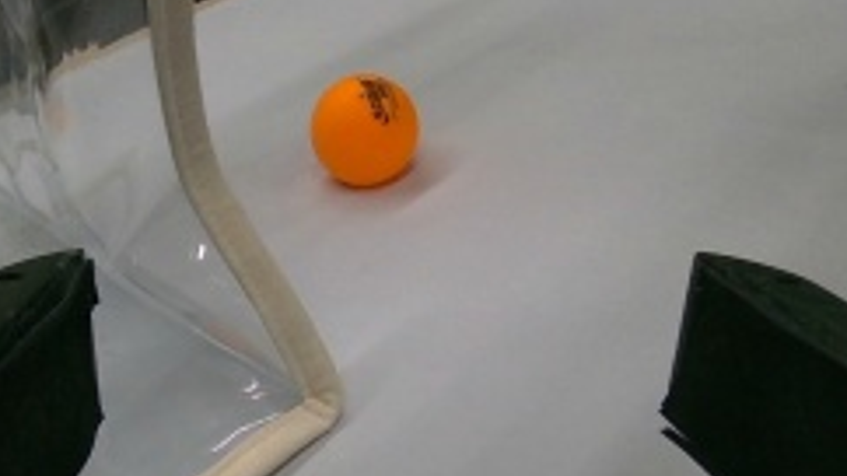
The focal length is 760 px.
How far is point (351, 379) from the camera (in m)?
0.205
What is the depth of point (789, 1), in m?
0.371
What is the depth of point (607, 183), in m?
0.263
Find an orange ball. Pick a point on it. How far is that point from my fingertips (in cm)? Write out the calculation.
Where the fingertips would meet: pixel (400, 307), depth ≈ 11.2 cm
Orange ball: pixel (365, 117), depth ≈ 26.5 cm
Forward = object depth − fingertip depth = 26.5 − 11.2 = 15.3 cm
Right of the fingertips ≈ 0.2 cm
Down from the fingertips ≈ -6.4 cm
Total distance = √(forward² + right² + down²) = √(15.3² + 0.2² + (-6.4)²) = 16.6 cm
